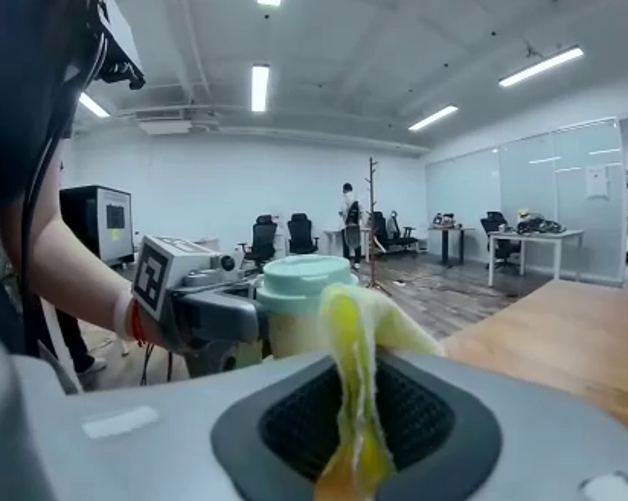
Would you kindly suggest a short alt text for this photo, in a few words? Gripper's view of a lidded cup and yellow cloth in an office
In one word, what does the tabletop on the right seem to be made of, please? Wood
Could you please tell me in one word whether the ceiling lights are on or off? On
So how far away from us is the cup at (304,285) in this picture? about 0.17 m
